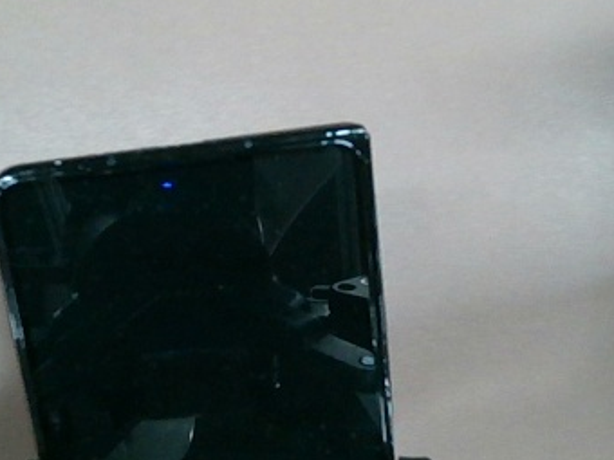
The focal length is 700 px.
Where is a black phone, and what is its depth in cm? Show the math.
Position in the image: (194, 284)
Edges: (34, 411), (388, 380)
Size in the image = sqrt((388 - 34)^2 + (411 - 380)^2) = 355 px
True size ≈ 6.8 cm
Distance from the camera = focal length * true size / size in the image = 700 * 6.8 / 355 = 13.4 cm
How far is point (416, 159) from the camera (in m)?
0.228
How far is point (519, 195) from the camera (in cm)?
24.2
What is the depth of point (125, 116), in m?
0.193
